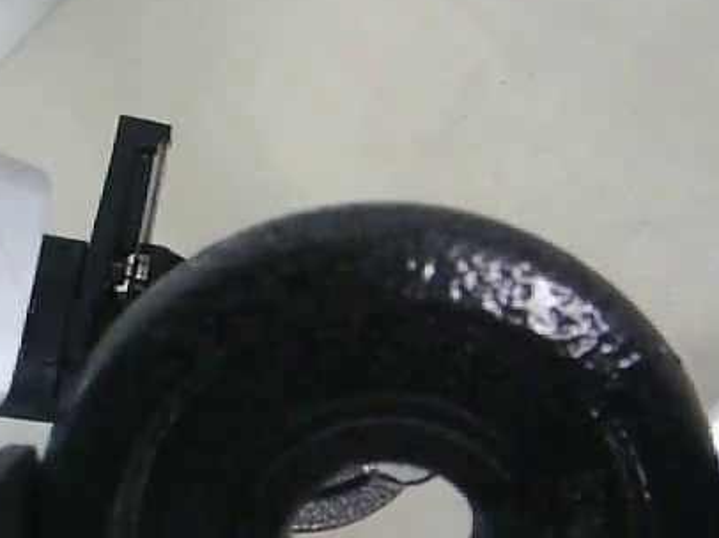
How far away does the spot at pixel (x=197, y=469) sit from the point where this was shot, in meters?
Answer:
0.094 meters
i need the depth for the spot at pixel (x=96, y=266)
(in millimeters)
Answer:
301 millimeters
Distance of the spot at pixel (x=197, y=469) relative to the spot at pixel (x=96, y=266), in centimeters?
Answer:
22.0 centimeters
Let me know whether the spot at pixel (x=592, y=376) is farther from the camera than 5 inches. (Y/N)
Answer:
N
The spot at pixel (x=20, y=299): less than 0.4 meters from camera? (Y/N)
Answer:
Y
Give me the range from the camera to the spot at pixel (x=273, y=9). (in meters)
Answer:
0.665 meters
